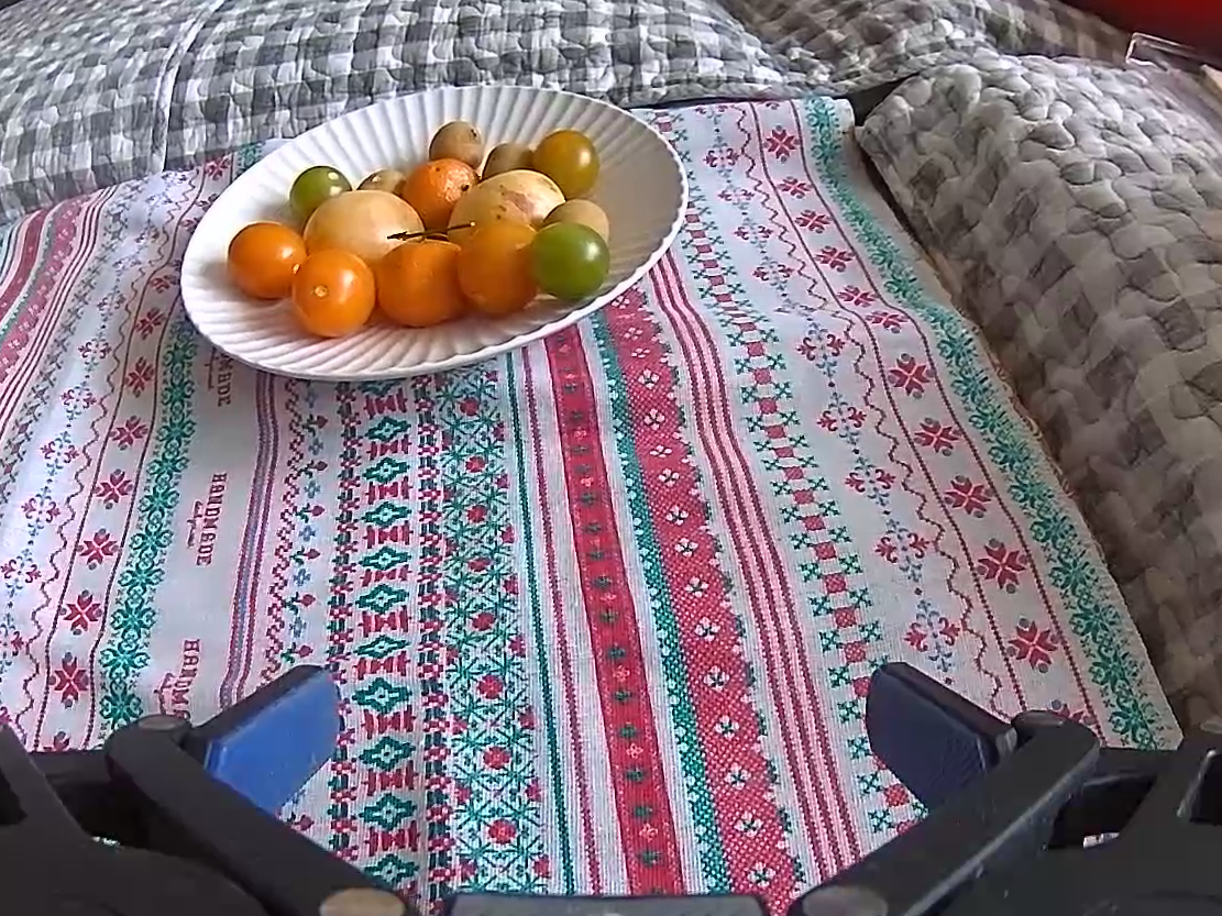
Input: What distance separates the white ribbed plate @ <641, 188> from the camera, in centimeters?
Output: 32.1 centimeters
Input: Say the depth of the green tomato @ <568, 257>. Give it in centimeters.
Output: 26.3 centimeters
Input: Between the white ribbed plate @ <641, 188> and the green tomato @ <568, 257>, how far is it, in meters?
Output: 0.079 meters
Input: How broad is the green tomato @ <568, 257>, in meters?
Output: 0.026 meters
